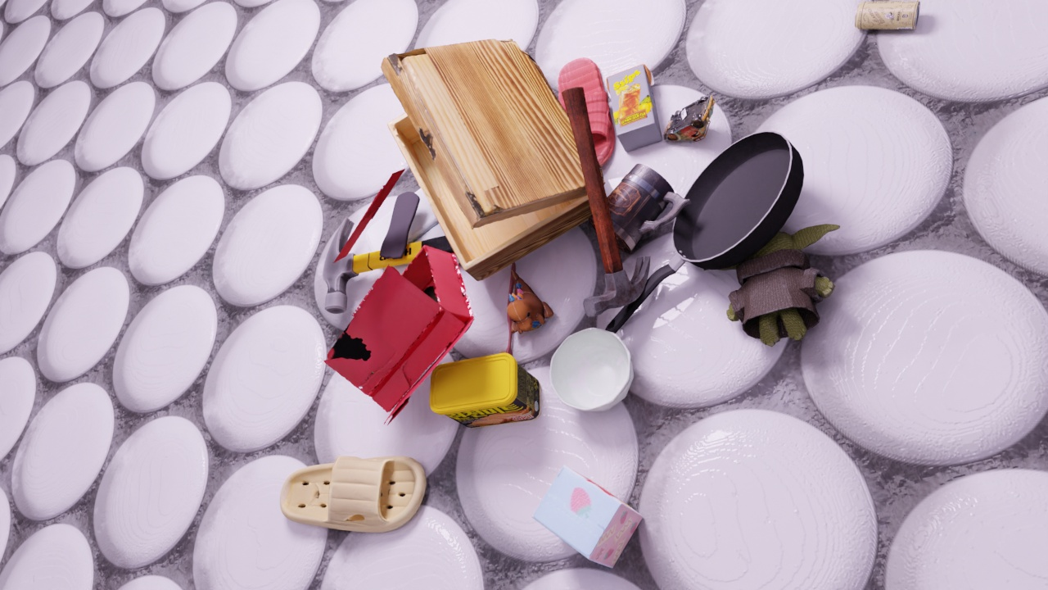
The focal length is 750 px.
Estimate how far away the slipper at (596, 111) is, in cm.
123.9
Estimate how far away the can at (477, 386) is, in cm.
106.9
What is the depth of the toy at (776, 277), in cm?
96.6
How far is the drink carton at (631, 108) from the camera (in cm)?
119.8
